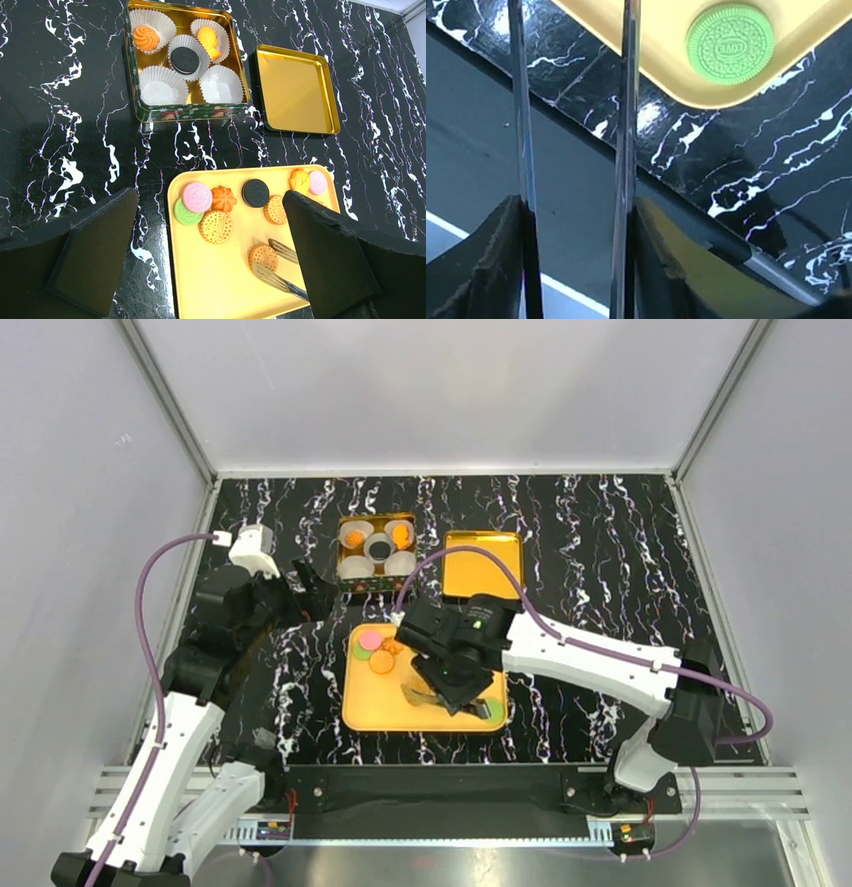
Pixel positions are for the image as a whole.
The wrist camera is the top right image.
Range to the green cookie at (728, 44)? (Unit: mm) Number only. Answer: 258
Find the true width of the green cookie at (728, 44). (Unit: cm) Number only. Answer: 4.4
